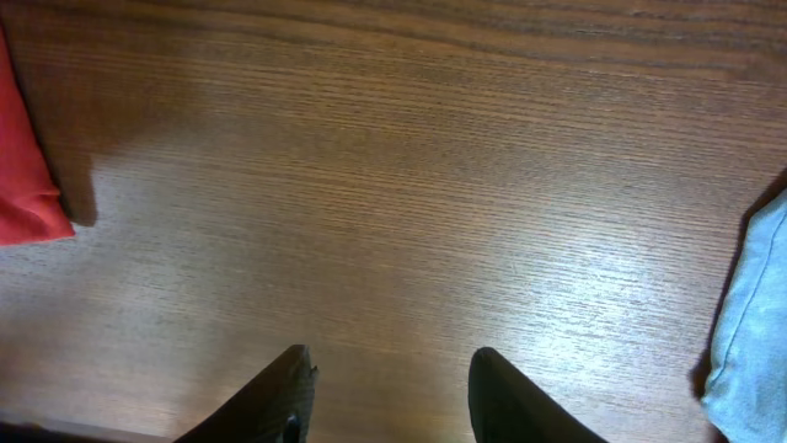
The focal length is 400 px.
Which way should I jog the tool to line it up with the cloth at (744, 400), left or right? right
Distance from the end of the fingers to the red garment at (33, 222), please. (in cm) 25.3
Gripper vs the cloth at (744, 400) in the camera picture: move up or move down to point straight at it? down
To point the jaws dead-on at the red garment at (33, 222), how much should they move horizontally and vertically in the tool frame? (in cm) left 21.0, then down 2.6
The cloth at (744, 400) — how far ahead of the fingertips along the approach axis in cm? 8.9
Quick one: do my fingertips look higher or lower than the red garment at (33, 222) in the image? lower
